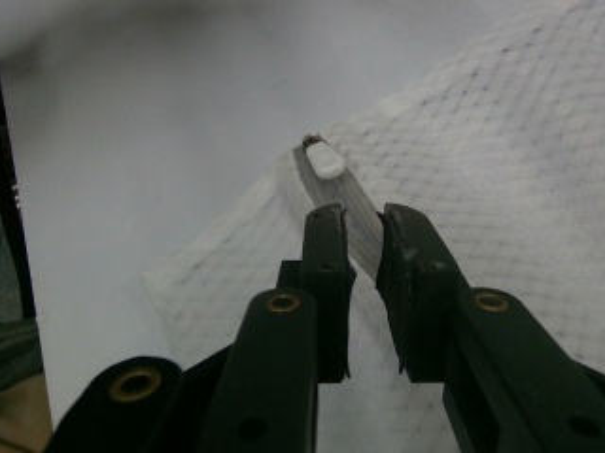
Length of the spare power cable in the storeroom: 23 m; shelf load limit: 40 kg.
What is the direct line distance between the zipper strip at (356,212) and the spot at (165,336) in centimetres?
Answer: 8.6
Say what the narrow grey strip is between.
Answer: The narrow grey strip is between the two jaws of the gripper.
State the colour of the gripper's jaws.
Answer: The gripper's jaws are black.
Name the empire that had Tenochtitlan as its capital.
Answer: The Aztec Empire
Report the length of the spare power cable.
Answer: 23 m
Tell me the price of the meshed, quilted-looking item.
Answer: Can't tell from the photo.
